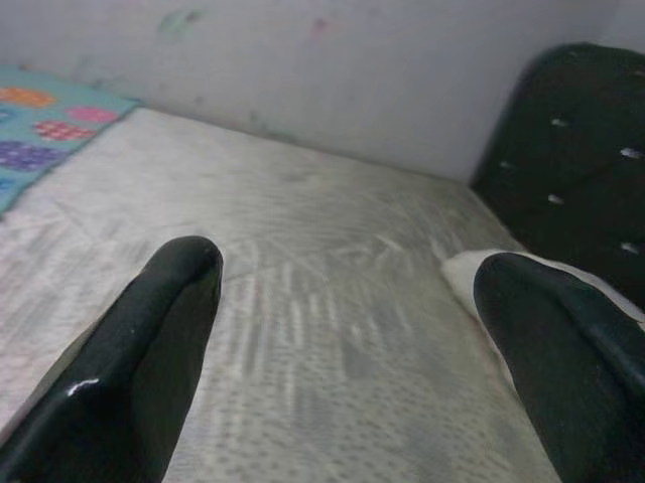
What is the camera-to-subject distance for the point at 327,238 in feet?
3.061

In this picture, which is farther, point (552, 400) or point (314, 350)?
point (314, 350)

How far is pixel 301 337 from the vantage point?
25.37 inches

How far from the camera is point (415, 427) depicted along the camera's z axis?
1.839 ft

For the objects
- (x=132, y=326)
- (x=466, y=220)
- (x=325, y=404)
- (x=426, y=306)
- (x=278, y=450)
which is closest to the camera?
(x=132, y=326)

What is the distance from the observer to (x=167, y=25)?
125.8cm

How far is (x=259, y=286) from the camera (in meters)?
0.721

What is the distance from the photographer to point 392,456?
51.2cm

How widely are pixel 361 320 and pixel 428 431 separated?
0.216m

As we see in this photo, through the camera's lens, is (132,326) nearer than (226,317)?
Yes

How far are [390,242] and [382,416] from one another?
51.8 centimetres

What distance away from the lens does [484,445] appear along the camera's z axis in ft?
1.865

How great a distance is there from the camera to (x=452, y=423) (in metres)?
0.586

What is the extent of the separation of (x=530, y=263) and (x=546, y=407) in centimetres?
3.0

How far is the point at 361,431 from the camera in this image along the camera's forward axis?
531 millimetres

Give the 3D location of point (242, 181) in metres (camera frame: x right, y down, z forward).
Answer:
(-0.215, -0.152, 1.066)

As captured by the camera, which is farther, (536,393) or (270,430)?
(270,430)

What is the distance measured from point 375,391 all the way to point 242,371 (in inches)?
7.62

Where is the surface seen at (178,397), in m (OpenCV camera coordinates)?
(-0.028, 0.030, 0.078)

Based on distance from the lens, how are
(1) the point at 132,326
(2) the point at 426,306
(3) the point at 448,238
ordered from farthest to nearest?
1. (3) the point at 448,238
2. (2) the point at 426,306
3. (1) the point at 132,326

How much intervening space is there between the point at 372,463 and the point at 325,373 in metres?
0.137

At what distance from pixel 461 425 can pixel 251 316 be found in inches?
13.81

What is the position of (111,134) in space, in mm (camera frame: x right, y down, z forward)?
(-565, -279, 1080)
